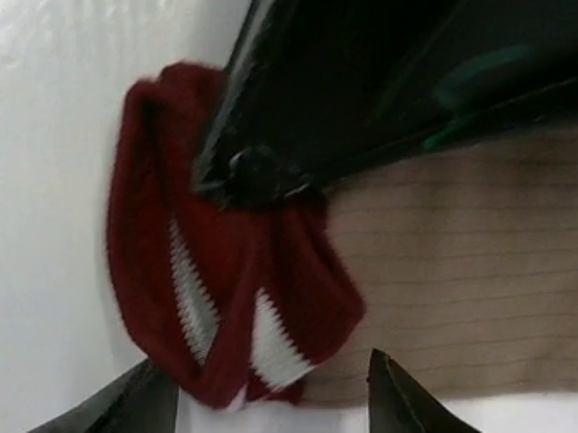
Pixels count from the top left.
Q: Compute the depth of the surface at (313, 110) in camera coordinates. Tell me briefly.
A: It's roughly 4.7 inches from the lens.
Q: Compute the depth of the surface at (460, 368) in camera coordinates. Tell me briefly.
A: It's roughly 6.8 inches from the lens.
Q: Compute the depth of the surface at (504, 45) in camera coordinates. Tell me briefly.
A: It's roughly 4.2 inches from the lens.
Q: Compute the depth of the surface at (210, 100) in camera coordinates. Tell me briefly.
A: It's roughly 5.5 inches from the lens.
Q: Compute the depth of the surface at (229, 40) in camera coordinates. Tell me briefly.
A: It's roughly 6.0 inches from the lens.
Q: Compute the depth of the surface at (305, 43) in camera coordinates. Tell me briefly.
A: It's roughly 4.3 inches from the lens.
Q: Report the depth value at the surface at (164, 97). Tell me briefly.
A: Close to 5.5 inches.
